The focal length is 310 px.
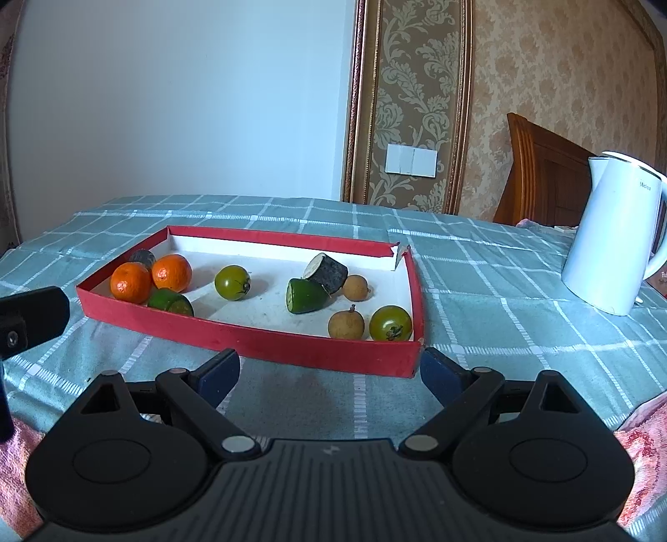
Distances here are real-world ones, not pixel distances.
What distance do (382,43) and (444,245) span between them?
25.72 inches

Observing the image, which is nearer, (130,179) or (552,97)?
(130,179)

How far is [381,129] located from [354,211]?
365 mm

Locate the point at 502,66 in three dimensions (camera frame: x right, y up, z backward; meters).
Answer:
(0.634, 0.781, -0.821)

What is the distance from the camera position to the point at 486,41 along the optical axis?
2.521 feet

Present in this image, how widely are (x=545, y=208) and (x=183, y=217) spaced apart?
1.195m

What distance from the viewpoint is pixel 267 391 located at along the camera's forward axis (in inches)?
7.78

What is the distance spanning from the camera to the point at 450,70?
0.764 m

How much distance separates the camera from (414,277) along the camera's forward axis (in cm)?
29.9

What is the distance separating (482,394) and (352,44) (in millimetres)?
917

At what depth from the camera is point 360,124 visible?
0.788 metres

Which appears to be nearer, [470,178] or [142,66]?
[142,66]

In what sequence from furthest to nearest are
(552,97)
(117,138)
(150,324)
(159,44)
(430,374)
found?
1. (552,97)
2. (117,138)
3. (159,44)
4. (150,324)
5. (430,374)

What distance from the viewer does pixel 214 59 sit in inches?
27.55

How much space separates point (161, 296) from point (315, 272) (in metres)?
0.139

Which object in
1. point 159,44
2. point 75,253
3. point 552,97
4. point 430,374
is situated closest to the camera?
point 430,374

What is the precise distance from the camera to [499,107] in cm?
89.4

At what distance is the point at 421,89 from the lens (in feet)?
2.558

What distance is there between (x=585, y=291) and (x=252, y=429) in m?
0.465

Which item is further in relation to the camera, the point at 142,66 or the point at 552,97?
the point at 552,97

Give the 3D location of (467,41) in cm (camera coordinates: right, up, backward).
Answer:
(44.5, 76.9, -72.2)

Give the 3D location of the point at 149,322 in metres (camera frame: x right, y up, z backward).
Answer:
(-0.145, -0.036, -0.219)

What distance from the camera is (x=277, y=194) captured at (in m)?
0.926
